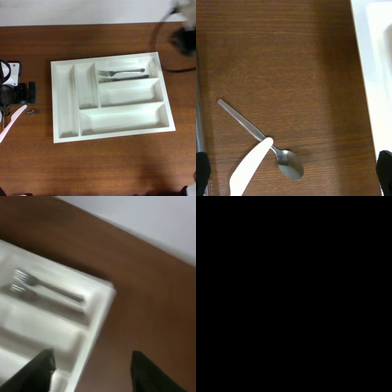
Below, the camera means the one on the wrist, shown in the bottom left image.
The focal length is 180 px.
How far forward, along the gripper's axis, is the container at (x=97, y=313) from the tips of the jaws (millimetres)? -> About 277 millimetres, forward only.
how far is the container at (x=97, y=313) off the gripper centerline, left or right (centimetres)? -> My estimate is 1.5 centimetres to the right.
